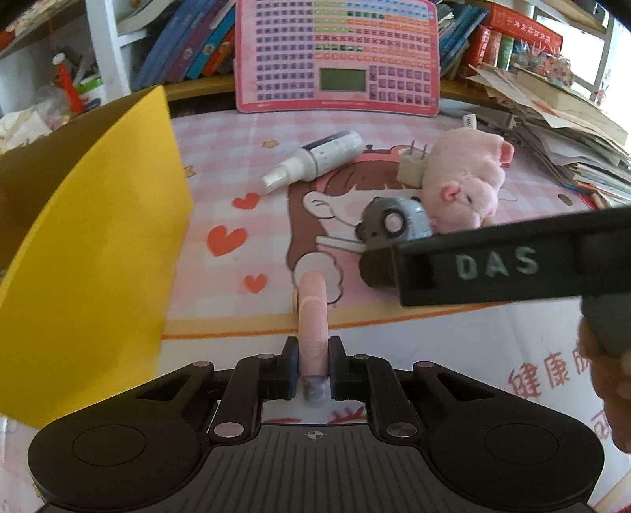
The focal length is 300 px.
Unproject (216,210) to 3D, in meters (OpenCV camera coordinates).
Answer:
(-0.090, -0.056, 0.250)

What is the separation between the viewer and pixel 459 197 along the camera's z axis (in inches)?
7.79

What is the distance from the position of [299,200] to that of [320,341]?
0.537 ft

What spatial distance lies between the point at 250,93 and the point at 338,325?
37.0cm

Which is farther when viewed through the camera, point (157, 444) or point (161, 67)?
point (161, 67)

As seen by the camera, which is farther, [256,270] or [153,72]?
[153,72]

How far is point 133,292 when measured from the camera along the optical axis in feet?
0.469

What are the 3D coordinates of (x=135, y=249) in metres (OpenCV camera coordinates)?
(-0.106, -0.014, 0.149)

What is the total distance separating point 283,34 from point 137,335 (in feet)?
1.427

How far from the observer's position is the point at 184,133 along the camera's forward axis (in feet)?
1.168

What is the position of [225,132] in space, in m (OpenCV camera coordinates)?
(-0.122, -0.187, 0.349)

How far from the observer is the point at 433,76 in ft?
1.216

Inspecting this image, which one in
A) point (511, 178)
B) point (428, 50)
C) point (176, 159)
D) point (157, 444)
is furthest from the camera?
point (428, 50)

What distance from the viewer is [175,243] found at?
0.688 feet

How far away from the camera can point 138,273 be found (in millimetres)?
151

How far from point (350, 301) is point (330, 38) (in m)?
0.396

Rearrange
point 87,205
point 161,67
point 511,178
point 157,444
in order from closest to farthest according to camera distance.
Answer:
point 157,444, point 87,205, point 511,178, point 161,67

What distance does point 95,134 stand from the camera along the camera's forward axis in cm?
17.0

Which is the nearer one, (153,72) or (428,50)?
(428,50)

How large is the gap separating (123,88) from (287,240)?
0.427 m

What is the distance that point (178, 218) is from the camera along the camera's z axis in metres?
0.218

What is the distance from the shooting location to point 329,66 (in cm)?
36.1

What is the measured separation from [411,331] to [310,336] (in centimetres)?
8.5
